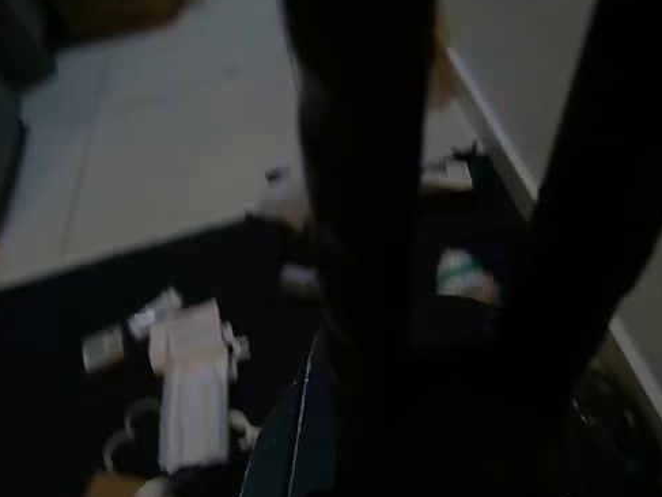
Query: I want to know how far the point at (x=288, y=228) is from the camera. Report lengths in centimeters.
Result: 94
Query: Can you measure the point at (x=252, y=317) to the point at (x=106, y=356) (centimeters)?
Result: 23
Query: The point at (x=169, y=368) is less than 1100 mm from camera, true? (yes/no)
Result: Yes.
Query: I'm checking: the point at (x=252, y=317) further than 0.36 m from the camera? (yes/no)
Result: Yes.
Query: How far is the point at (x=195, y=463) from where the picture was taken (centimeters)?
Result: 74
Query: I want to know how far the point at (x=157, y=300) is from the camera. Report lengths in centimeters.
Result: 94
